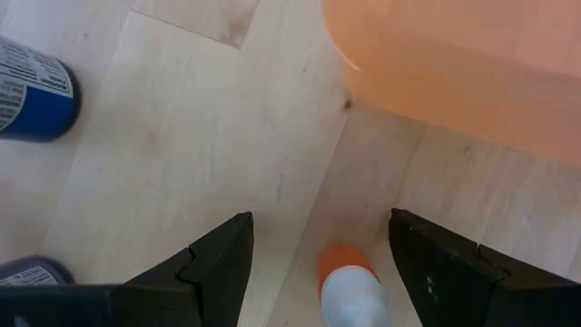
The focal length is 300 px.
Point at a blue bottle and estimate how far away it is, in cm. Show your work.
Location: (39, 85)
Edge pixels: (40, 53), (40, 141)
Size in the image = 141 - 53 = 88 px
True size ~ 3.0 cm
Distance from the camera = focal length * true size / size in the image = 300 * 3.0 / 88 = 10.2 cm
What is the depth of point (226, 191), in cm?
10.6
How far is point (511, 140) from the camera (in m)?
0.102
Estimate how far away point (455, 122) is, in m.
0.103
